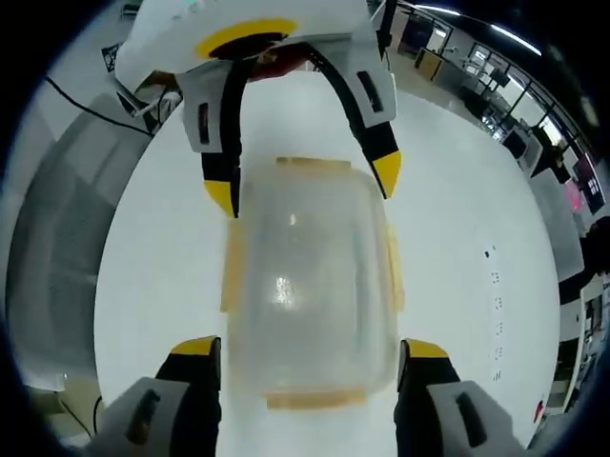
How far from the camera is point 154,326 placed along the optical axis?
157 millimetres

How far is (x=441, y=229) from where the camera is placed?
0.233 metres

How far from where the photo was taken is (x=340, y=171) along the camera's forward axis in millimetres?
249

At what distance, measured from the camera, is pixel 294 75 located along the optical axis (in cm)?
37.4

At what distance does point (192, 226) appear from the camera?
0.670 feet

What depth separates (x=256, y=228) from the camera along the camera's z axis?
8.33 inches

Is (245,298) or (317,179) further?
(317,179)

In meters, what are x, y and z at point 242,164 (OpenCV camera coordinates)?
(-0.085, -0.104, 0.243)

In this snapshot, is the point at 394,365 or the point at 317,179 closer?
the point at 394,365

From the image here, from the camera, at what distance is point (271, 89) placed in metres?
0.333

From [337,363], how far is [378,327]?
5.7 centimetres

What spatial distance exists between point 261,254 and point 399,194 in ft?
0.638

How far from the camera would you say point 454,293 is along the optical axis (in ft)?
0.656

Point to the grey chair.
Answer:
(48, 238)

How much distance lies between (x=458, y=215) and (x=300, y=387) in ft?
1.051

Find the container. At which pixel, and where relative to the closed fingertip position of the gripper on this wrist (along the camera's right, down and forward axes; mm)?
[310, 286], offset (-8, -12, 67)

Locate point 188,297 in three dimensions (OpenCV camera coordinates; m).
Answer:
(-0.122, 0.057, 0.175)

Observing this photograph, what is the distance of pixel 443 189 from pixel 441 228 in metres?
0.080

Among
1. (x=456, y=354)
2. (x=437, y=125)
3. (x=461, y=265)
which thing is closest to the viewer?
(x=456, y=354)
